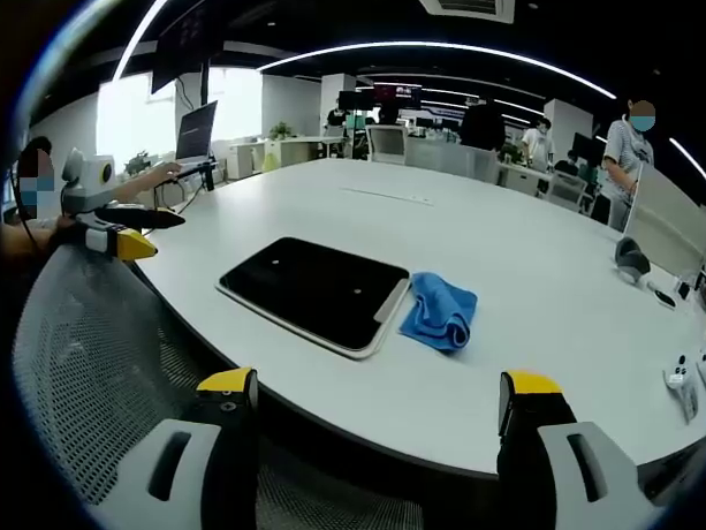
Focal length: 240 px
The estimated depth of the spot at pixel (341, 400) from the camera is 7.0 inches.
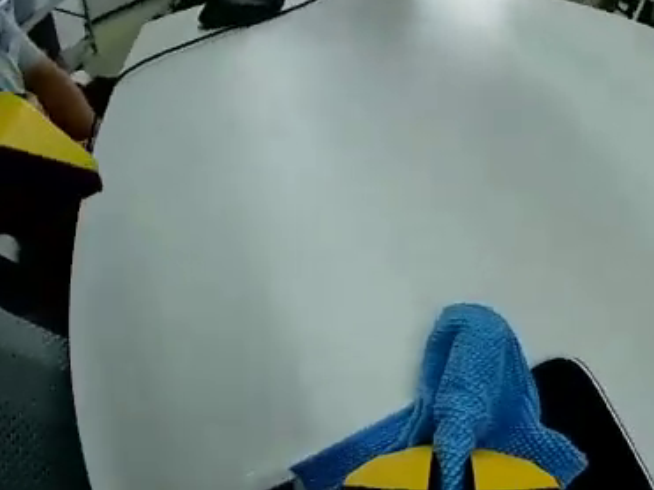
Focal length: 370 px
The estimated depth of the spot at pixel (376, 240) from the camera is 6.9 inches.
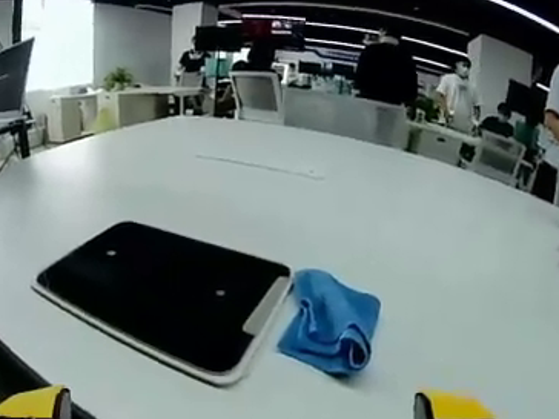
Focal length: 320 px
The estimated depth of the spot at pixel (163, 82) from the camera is 243.0 inches.
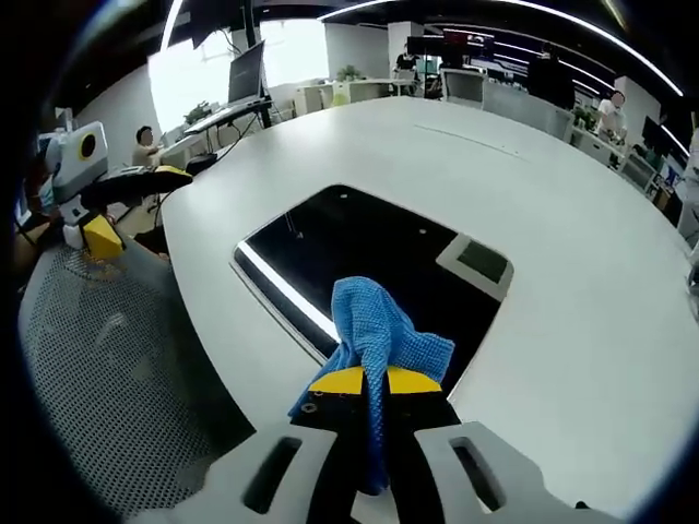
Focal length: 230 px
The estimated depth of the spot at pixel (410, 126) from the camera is 19.6 inches.
